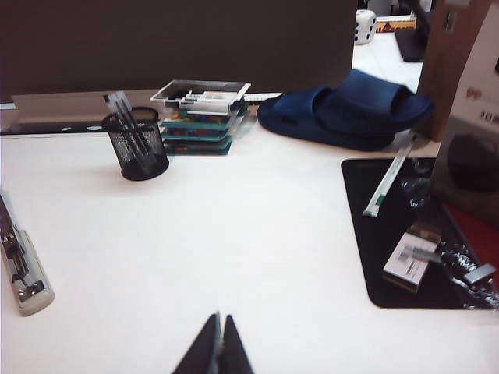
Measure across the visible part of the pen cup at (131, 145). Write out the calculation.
Physical span ≈ 7.9 cm
Endpoints: (114, 151), (161, 137)
Apparent span = √((161 − 114)² + (151 − 137)²) = 49 px
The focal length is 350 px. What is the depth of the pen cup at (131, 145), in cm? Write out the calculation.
Depth = focal length × physical span ÷ apparent span = 350 × 7.9 ÷ 49 = 56.4 cm
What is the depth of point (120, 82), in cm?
82.2
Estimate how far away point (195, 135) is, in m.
0.657
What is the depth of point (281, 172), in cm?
58.8
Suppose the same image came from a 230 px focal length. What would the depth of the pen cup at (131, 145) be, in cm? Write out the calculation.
Depth = focal length × physical span ÷ apparent span = 230 × 7.9 ÷ 49 = 37.1 cm
